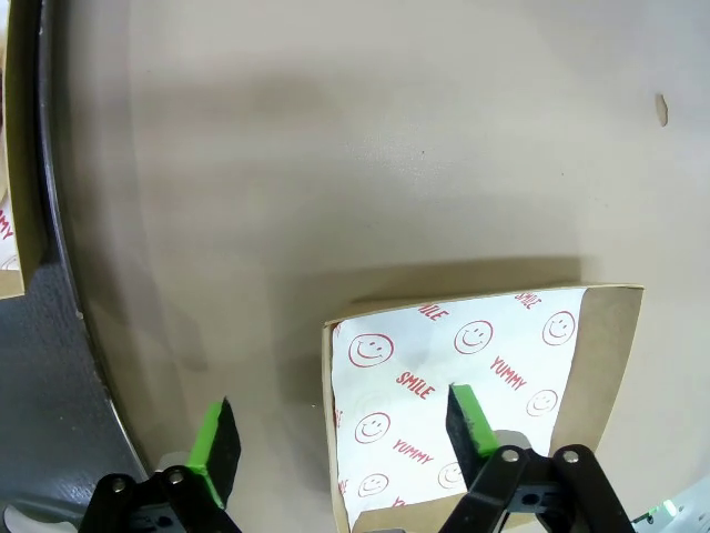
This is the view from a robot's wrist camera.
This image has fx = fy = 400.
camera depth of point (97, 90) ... 12.1 centimetres
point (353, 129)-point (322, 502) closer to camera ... Point (353, 129)
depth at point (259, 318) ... 15.8 centimetres
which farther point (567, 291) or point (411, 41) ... Point (567, 291)
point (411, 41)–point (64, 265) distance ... 14.5 centimetres
